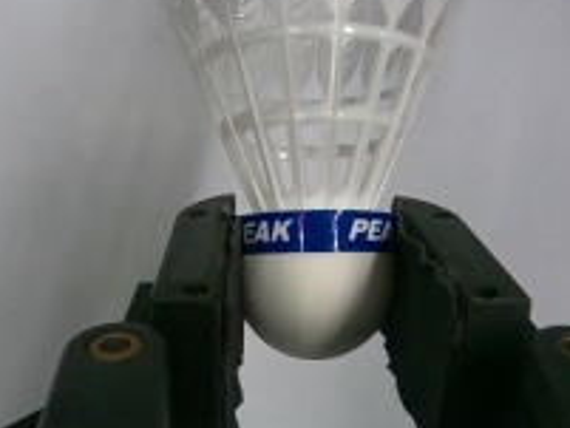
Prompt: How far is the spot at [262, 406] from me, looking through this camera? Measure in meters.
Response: 0.208 m

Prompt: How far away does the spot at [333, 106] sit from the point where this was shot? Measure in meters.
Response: 0.089 m

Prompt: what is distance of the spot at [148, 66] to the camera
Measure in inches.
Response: 9.1 in

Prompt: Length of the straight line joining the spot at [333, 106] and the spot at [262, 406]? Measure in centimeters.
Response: 14.4 cm

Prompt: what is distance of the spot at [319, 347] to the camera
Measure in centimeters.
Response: 9.7 cm

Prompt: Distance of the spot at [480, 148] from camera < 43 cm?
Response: yes

